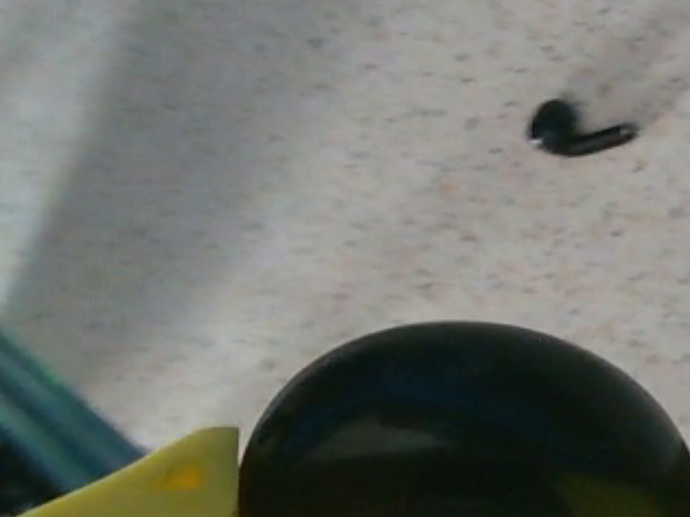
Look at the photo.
Q: Give the depth of the charging case at <474, 498> relative to the camera. Tell me briefly.
A: Around 7.7 cm.
Q: Answer this for the image: the spot at <47, 272> closer to the camera than the spot at <393, 224>?
A: no
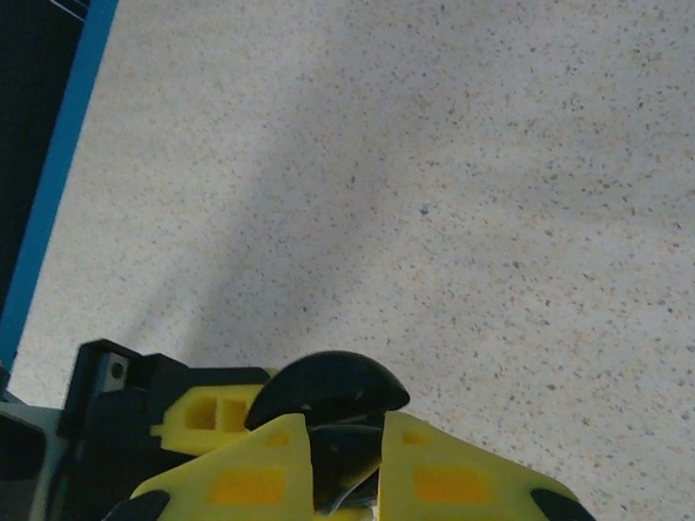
Q: Give the depth of the case lid at <329, 386> relative to the camera. Tell me briefly.
A: Around 12.2 cm.
Q: Answer this for the image: the spot at <55, 53> closer to the camera than the spot at <472, 170>?
A: no
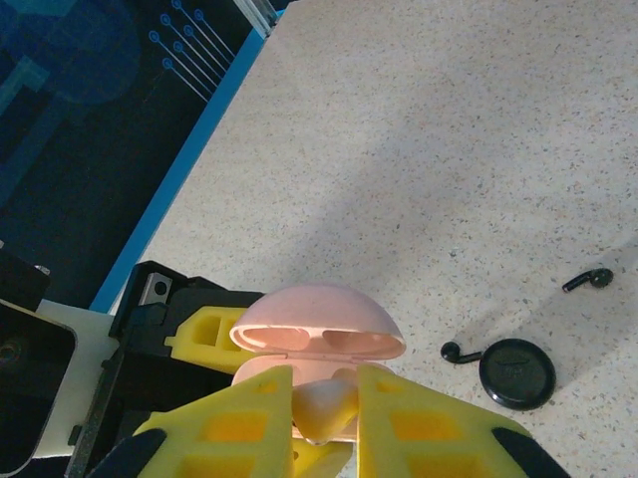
Q: Give the depth of the spot at <119, 156> relative to the camera. Tell me briefly.
A: Around 63.2 cm.
Q: Answer this for the image: the open lid at <319, 321> closer to the camera than the black round disc at <517, 373>?
A: yes
